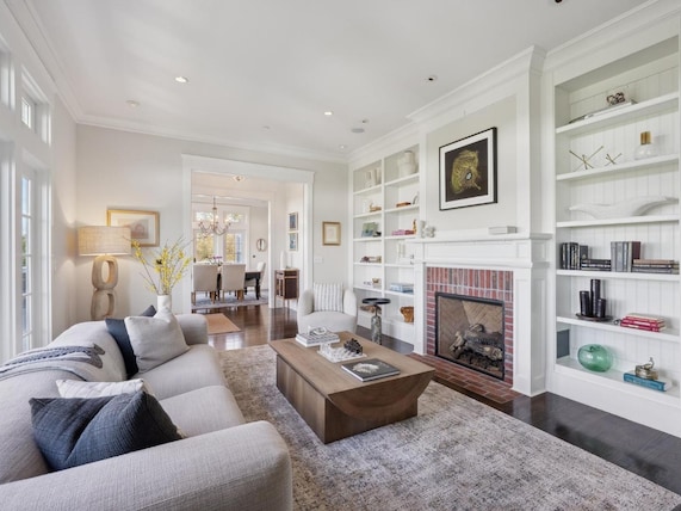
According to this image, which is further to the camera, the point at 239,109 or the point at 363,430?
the point at 239,109

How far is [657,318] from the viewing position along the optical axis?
2.52 m

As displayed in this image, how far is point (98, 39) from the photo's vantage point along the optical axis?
286 cm

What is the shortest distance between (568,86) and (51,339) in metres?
5.39

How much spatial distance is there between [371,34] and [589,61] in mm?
1787

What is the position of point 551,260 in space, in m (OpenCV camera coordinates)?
(1.88, 0.05, 3.04)

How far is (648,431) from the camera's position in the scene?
91.5 inches

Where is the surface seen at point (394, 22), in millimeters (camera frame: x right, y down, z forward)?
(404, -1739, 2588)

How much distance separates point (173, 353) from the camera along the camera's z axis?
260 centimetres

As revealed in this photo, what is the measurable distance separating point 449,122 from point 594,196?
1673 millimetres

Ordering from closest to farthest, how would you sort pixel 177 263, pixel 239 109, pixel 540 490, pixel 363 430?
pixel 540 490 → pixel 363 430 → pixel 239 109 → pixel 177 263

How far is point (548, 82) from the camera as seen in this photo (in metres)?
3.04

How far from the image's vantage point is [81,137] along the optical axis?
449 centimetres

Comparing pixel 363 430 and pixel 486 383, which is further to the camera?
pixel 486 383

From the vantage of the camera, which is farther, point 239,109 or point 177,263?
point 177,263

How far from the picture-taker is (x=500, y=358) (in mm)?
3370

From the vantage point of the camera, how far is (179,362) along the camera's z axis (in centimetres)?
249

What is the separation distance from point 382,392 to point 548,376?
1768mm

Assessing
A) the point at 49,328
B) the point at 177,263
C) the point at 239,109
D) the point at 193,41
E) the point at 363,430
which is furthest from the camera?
the point at 177,263

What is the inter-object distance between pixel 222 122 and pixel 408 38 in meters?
2.78

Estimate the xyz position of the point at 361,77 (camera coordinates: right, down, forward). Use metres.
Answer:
(0.21, -1.74, 3.40)

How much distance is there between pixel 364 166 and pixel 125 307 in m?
4.11

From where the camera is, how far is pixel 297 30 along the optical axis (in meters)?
2.70
